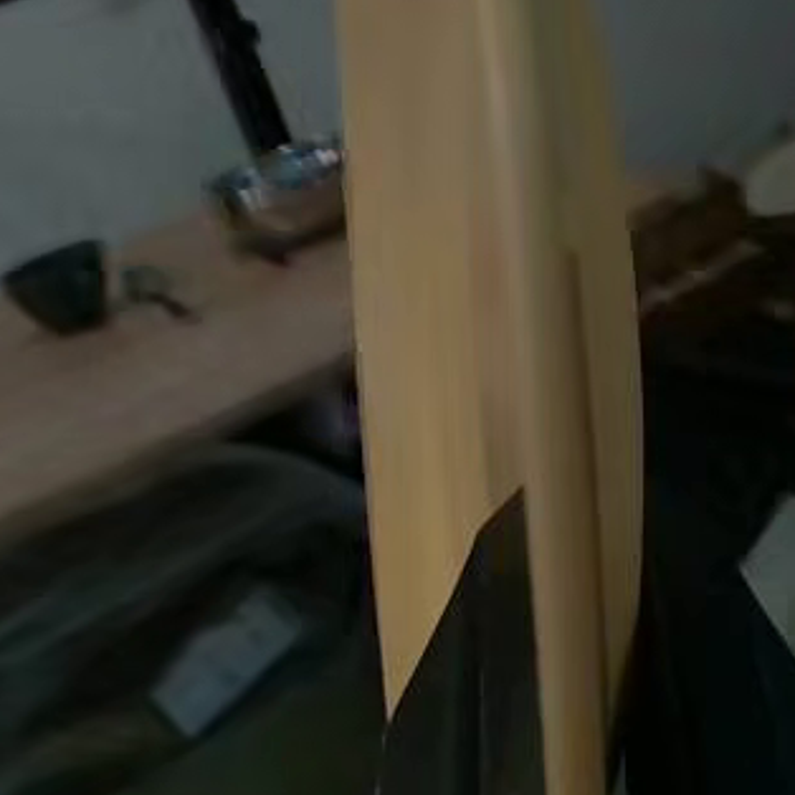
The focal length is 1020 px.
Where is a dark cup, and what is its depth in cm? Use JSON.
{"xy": [62, 289], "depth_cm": 83.9}
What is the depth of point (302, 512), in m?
1.004
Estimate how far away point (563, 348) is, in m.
0.065
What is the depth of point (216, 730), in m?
0.823
